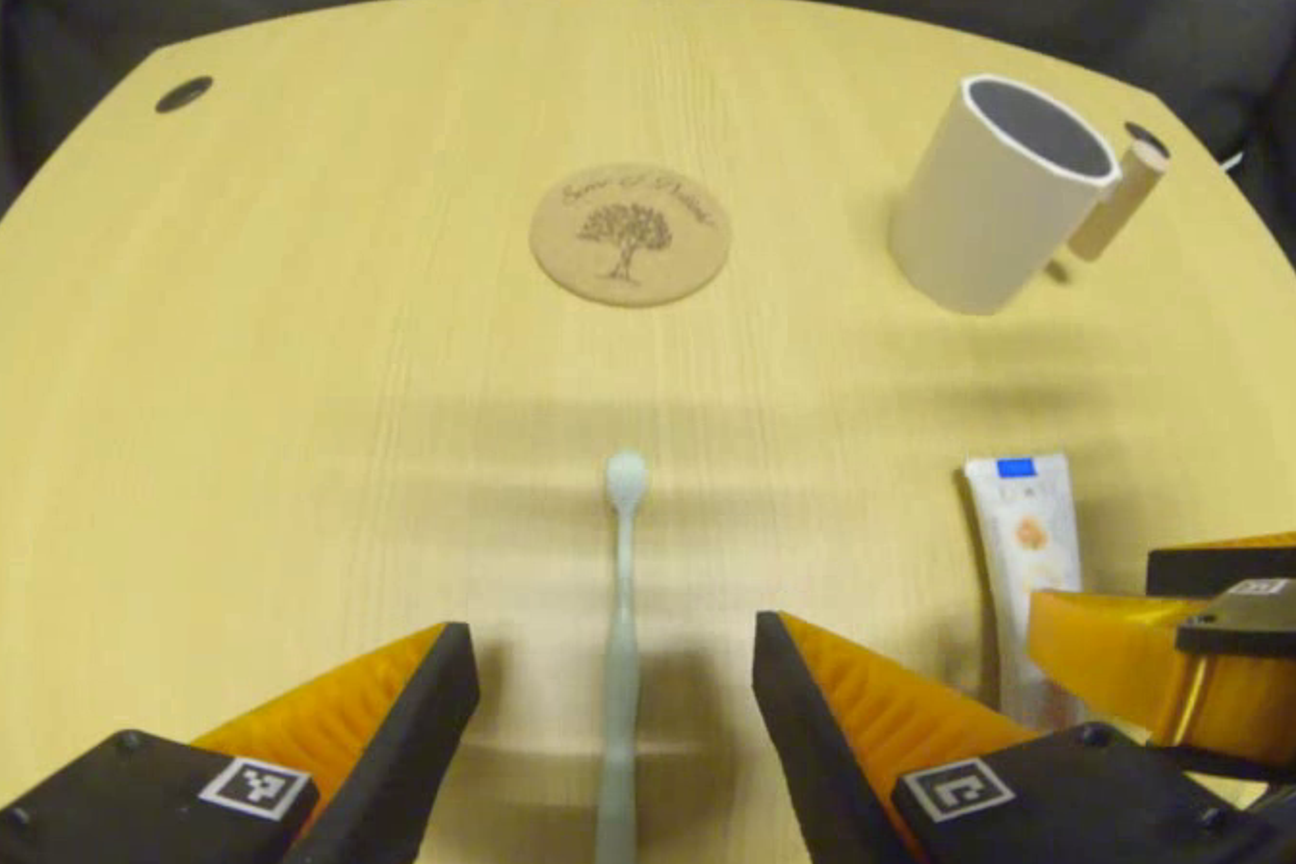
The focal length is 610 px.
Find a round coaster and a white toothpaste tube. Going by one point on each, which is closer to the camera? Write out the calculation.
Round coaster: at (626, 233), depth ≈ 27.8 cm
White toothpaste tube: at (1019, 483), depth ≈ 19.7 cm
Compare the depths: 19.7 < 27.8
Closer: white toothpaste tube
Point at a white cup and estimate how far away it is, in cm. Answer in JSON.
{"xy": [1019, 166], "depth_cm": 19.5}
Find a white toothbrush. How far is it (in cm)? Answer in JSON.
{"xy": [626, 470], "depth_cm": 21.5}
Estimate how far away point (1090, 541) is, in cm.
19.9
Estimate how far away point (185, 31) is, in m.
0.555
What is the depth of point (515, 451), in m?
0.220
